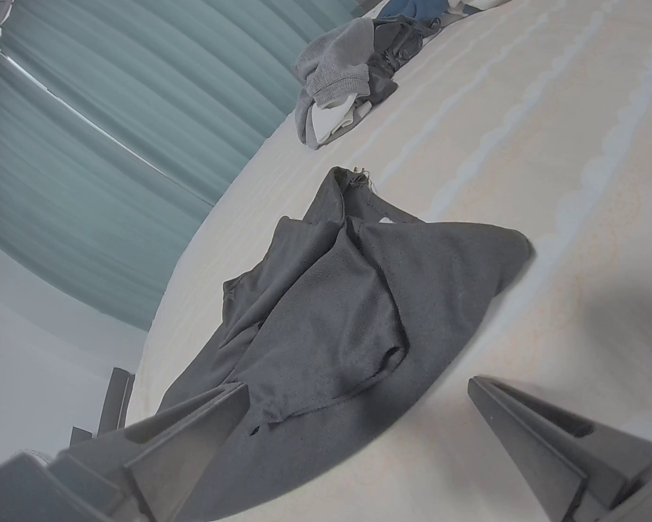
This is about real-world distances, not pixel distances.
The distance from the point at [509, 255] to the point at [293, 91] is 1627 millimeters.
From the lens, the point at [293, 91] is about 1309 millimeters away.
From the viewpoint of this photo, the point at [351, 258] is 153 millimeters away.
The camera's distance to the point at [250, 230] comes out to 438 millimeters.
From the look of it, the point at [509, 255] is 88 millimeters from the camera.
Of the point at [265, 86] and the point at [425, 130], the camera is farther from the point at [265, 86].
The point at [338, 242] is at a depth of 168 millimeters.
